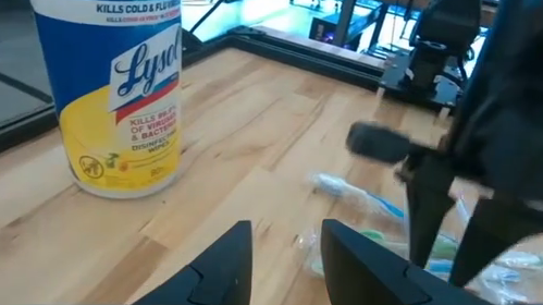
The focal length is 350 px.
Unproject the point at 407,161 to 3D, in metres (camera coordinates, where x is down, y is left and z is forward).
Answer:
(0.006, -0.091, 0.238)

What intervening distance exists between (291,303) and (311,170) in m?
0.178

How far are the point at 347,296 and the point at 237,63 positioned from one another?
60.7cm

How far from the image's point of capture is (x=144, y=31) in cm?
25.1

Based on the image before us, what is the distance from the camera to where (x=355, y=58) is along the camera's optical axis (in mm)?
726

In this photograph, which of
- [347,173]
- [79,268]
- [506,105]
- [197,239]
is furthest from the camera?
[347,173]

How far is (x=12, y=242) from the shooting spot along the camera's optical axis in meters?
0.270

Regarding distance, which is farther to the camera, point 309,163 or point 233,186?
point 309,163

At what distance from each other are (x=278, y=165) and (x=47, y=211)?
0.778ft

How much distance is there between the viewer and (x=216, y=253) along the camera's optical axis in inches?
3.07

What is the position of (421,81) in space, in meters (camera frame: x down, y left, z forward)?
(-0.118, -0.249, 0.601)

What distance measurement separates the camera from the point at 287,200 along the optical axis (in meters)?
0.363

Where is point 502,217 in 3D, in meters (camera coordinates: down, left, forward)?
(0.043, -0.152, 0.234)

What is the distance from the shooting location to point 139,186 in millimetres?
320

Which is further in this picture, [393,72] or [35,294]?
[393,72]

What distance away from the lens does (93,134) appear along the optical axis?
28.2 centimetres

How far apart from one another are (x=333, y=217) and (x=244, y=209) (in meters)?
0.090

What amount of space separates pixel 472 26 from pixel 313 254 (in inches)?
16.66

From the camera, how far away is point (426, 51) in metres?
0.582

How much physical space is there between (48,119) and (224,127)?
0.207m

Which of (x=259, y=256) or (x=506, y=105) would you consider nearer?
(x=506, y=105)

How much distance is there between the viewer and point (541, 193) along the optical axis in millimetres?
176

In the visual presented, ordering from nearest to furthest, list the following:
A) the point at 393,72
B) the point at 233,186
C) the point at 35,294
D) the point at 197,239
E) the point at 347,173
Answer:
the point at 35,294
the point at 197,239
the point at 233,186
the point at 347,173
the point at 393,72
